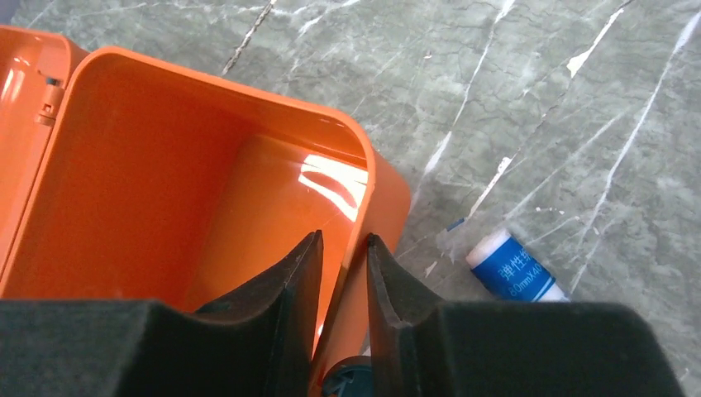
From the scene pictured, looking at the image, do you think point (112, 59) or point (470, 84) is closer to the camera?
point (112, 59)

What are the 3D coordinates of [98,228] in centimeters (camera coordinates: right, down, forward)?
(-14.3, 1.8, 19.6)

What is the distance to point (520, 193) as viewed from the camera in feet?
0.732

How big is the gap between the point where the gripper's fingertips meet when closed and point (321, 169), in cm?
11.1

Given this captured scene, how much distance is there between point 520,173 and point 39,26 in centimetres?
48.5

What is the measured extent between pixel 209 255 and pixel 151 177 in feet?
0.276

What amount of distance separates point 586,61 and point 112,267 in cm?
31.3

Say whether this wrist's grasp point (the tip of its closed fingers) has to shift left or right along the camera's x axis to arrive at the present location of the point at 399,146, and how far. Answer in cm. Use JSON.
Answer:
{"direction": "right", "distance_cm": 3.5}

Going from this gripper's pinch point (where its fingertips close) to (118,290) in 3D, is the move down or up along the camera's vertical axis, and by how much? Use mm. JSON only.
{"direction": "down", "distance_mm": 40}

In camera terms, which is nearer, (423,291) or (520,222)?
(423,291)

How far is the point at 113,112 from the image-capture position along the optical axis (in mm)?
182

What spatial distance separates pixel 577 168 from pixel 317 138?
15.8 cm

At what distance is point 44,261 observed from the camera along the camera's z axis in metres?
0.177

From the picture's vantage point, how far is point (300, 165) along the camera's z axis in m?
0.257

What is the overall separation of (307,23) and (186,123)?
126 mm

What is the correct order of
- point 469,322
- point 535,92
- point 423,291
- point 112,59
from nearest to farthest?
point 469,322 → point 423,291 → point 112,59 → point 535,92

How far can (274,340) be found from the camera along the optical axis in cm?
7.0

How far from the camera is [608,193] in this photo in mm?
209

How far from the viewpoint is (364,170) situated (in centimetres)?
24.3

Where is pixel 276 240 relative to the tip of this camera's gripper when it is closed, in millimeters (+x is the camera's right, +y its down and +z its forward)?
(-53, 13, 112)

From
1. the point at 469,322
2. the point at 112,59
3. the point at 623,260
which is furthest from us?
the point at 623,260

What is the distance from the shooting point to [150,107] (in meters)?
0.197

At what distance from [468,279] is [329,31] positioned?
206 mm

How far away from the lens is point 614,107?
0.212m

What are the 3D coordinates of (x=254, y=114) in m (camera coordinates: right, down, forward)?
(-0.061, -0.049, 0.212)

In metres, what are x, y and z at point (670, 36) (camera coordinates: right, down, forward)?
(0.183, -0.093, 0.207)
